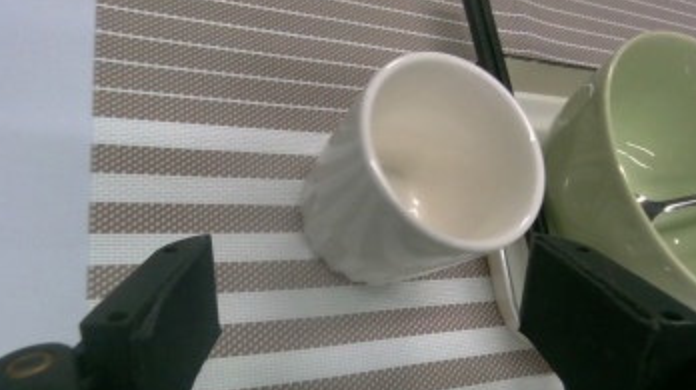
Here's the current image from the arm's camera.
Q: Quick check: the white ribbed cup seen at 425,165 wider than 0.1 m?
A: no
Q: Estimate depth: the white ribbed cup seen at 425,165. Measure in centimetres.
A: 17.5 cm
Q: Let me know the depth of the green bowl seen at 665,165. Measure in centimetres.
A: 22.3 cm
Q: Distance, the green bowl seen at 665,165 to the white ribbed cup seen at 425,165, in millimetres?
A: 144 mm
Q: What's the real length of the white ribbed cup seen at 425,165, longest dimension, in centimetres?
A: 8.2 cm
